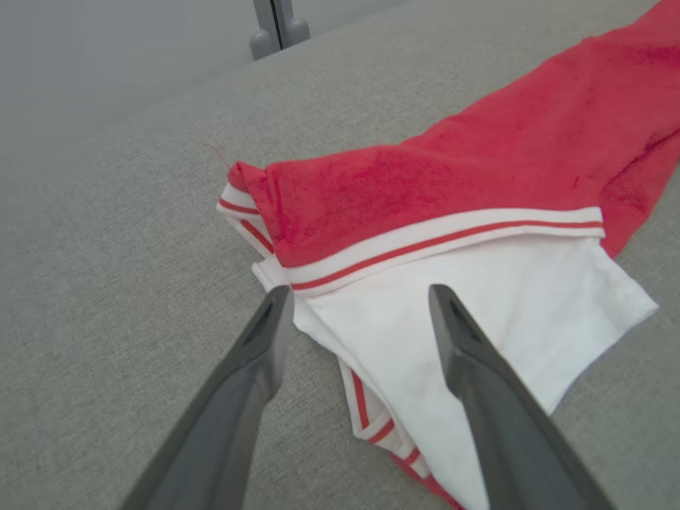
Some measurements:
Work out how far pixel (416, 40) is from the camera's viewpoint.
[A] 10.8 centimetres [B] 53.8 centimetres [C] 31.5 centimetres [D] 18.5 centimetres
C
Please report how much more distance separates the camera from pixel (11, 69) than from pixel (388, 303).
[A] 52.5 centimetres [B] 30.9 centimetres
B
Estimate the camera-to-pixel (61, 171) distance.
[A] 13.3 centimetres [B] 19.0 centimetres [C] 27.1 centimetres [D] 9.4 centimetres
C
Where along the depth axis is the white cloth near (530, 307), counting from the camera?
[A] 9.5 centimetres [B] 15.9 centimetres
B
